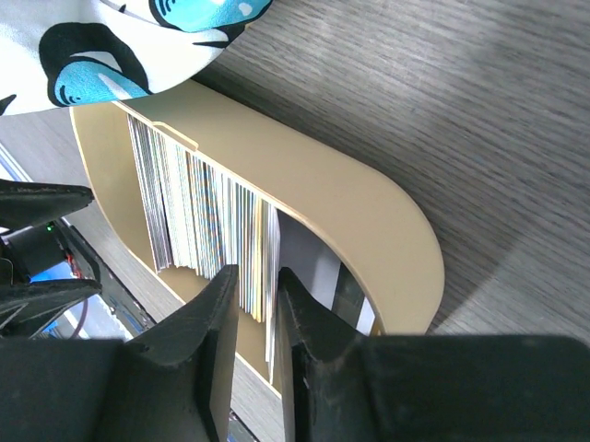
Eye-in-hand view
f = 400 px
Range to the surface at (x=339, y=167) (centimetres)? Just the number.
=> 12.7
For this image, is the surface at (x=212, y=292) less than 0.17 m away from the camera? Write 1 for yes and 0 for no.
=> 1
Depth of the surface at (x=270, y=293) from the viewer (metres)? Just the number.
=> 0.161
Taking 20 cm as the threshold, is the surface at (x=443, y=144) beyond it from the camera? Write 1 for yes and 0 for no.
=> 0
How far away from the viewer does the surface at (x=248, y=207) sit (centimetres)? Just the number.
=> 15.2
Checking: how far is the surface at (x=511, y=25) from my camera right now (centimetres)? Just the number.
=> 9.5
